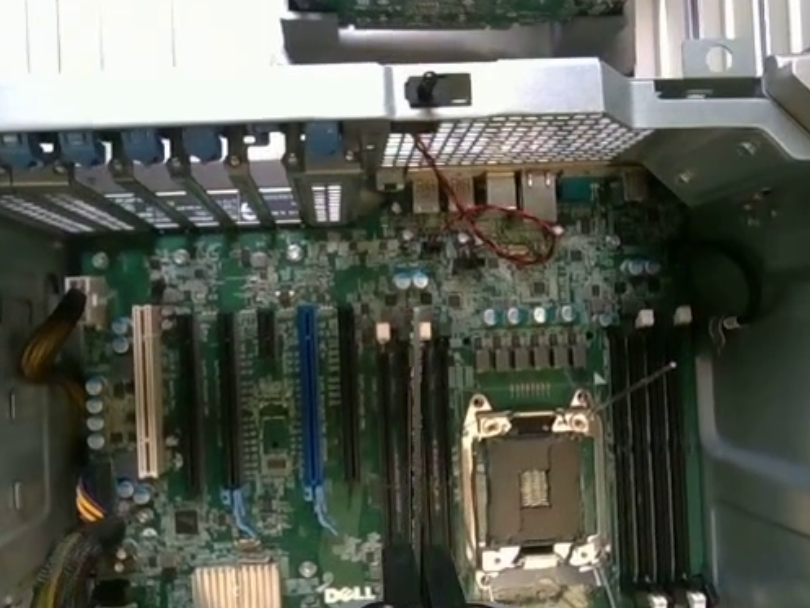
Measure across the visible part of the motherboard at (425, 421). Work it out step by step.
True size ≈ 31.7 cm
Edge pixels: (87, 439), (691, 407)
Apparent size = √((691 − 87)² + (439 − 407)²) = 605 px
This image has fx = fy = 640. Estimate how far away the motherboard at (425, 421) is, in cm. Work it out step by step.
Distance = focal length × true size ÷ apparent size = 640 × 31.7 ÷ 605 = 33.5 cm
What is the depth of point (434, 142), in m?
0.268
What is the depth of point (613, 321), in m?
0.343
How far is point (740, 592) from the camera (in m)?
0.315
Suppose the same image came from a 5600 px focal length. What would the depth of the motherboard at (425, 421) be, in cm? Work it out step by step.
Distance = focal length × true size ÷ apparent size = 5600 × 31.7 ÷ 605 = 293.4 cm
